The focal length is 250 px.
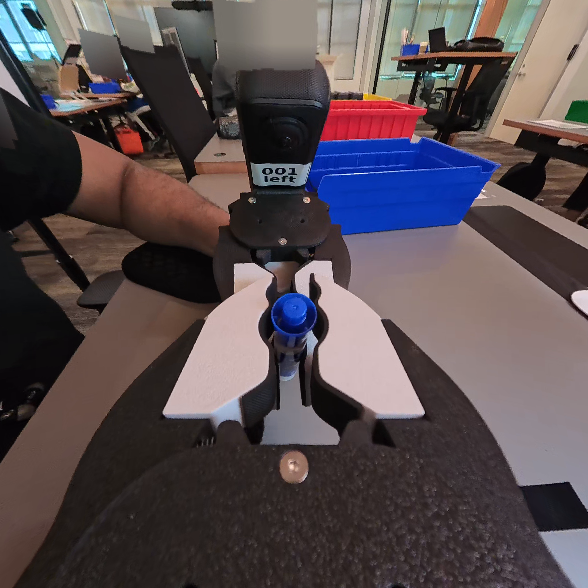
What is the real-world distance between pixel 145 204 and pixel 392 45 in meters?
7.001

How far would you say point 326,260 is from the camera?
16.9cm

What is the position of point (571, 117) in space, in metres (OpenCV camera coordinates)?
(1.860, -1.185, 1.652)

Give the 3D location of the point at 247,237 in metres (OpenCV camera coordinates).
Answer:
(-0.032, -0.038, 0.168)

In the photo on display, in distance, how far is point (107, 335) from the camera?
263mm

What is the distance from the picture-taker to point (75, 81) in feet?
9.003

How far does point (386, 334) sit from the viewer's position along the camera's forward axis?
88 millimetres

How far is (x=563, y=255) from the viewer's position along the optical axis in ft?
1.227

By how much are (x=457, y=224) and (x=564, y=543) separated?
0.429 m

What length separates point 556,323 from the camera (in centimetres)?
27.3

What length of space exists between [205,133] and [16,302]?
3.839 ft

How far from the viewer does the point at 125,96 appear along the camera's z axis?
3.235m

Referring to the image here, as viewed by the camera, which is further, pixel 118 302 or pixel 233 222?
pixel 118 302

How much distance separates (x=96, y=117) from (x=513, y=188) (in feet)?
14.983

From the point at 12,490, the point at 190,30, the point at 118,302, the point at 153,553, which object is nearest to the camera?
the point at 153,553

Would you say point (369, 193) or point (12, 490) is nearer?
point (12, 490)

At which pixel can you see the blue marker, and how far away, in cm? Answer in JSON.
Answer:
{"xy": [291, 321], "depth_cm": 9.1}

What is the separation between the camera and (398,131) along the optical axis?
0.719m
